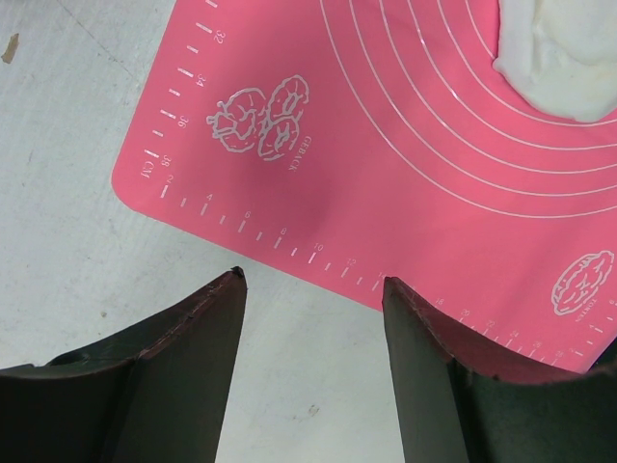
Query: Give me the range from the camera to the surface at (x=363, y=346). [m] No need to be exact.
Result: Roughly 0.24 metres from the viewpoint.
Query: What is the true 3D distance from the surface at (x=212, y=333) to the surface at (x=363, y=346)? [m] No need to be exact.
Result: The distance is about 0.14 metres.
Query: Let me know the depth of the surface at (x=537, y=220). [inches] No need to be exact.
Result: Roughly 9 inches.
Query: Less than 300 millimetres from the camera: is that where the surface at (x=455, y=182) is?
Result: yes
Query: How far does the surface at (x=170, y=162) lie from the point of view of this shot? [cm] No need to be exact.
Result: Estimated at 19 centimetres.
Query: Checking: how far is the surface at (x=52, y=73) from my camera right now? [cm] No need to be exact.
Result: It's about 17 centimetres away.
